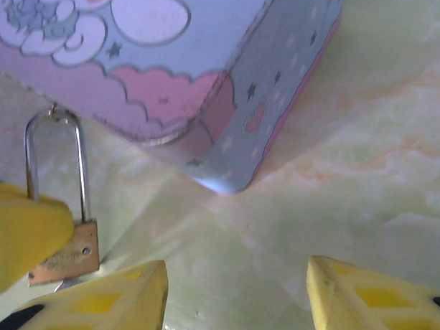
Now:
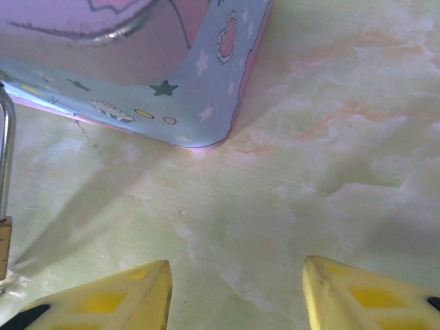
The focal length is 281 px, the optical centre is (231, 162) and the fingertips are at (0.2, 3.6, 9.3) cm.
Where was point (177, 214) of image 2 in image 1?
[245, 228]
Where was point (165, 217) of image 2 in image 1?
[234, 230]
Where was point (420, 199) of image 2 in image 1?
out of view
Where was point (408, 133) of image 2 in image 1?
out of view
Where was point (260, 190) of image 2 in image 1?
[321, 213]
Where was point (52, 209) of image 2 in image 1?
[136, 212]
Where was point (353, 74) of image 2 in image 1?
[412, 113]
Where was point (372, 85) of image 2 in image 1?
[431, 124]
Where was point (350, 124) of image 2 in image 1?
[407, 159]
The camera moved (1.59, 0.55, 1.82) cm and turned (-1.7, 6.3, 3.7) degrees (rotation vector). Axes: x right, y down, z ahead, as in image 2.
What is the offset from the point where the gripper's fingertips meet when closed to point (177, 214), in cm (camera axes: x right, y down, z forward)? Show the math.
In image 1: (245, 228)
Lens distortion: small
Corrected for the turn = (245, 228) rotated by (1.7, -6.3, -3.7) degrees = (218, 219)
Shift in x = 218 − 177 = 41 px
Pixels from centre = 218 − 231 = -13 px
Depth = (focal length × move right − pixels from centre × move ahead) ÷ shift = (281 × 1.59 − (-13) × 1.82) ÷ 41 = (446.79 − (-23.66)) ÷ 41 = 470.45 ÷ 41 = 11.5 cm
Right of the camera = (x − centre x) × depth ÷ focal length = (177 − 231) × 11.5 ÷ 281 = -2.2 cm
Down from the camera = (y − centre y) × depth ÷ focal length = (214 − 162) × 11.5 ÷ 281 = 2.1 cm
Offset = (right, down, depth) − fingertips = (-2.2, 2.1, 11.5) − (0.2, 3.6, 9.3) = (-2.4, -1.5, 2.2) cm
Between the fingers? no
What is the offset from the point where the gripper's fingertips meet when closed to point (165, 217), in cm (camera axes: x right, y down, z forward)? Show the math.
In image 1: (234, 230)
Lens distortion: small
Corrected for the turn = (234, 230) rotated by (1.7, -6.3, -3.7) degrees = (207, 222)
Shift in x = 207 − 165 = 42 px
Pixels from centre = 207 − 231 = -24 px
Depth = (focal length × move right − pixels from centre × move ahead) ÷ shift = (281 × 1.59 − (-24) × 1.82) ÷ 42 = (446.79 − (-43.68)) ÷ 42 = 490.47 ÷ 42 = 11.7 cm
Right of the camera = (x − centre x) × depth ÷ focal length = (165 − 231) × 11.7 ÷ 281 = -2.7 cm
Down from the camera = (y − centre y) × depth ÷ focal length = (217 − 162) × 11.7 ÷ 281 = 2.3 cm
Offset = (right, down, depth) − fingertips = (-2.7, 2.3, 11.7) − (0.2, 3.6, 9.3) = (-2.9, -1.3, 2.4) cm
Between the fingers? no
